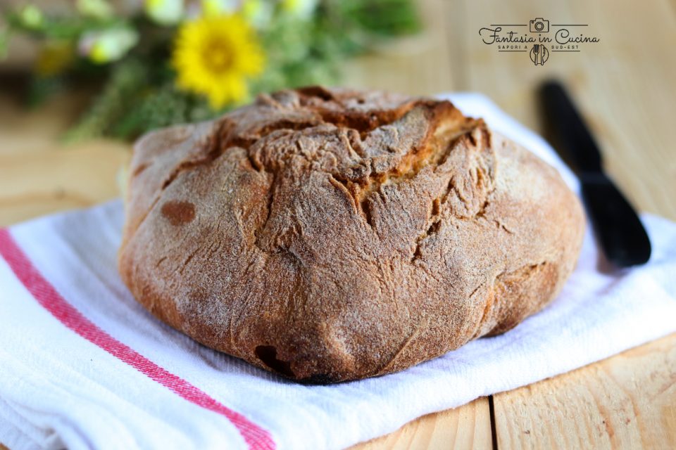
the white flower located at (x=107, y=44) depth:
76.7 centimeters
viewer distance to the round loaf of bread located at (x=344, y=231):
52.4 centimeters
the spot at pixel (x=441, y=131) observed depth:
56.4 centimeters
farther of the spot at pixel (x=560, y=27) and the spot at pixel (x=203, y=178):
the spot at pixel (x=560, y=27)
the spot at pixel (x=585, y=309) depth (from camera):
56.4 centimeters
